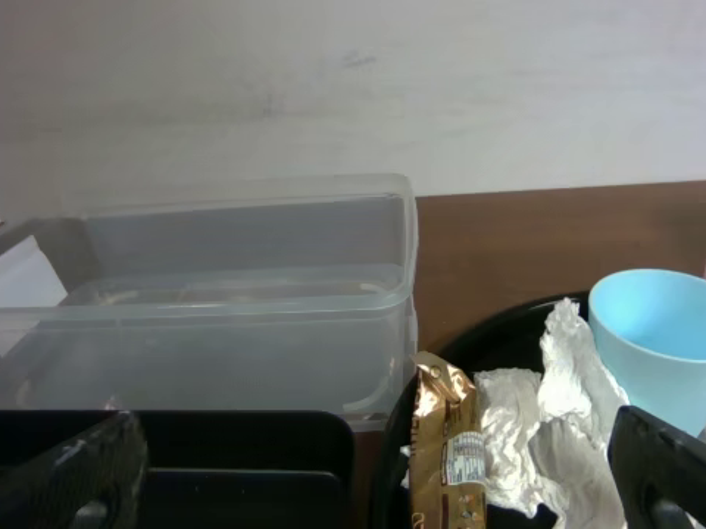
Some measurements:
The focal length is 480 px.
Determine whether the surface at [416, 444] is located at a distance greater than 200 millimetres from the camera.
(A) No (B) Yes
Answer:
B
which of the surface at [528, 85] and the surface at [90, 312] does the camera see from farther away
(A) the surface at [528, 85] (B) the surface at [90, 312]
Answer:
A
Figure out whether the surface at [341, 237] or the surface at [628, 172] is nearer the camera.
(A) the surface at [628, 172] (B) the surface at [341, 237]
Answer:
B
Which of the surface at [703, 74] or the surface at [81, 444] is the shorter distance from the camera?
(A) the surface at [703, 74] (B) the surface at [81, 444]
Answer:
B
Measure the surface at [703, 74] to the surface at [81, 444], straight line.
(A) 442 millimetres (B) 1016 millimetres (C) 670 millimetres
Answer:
C
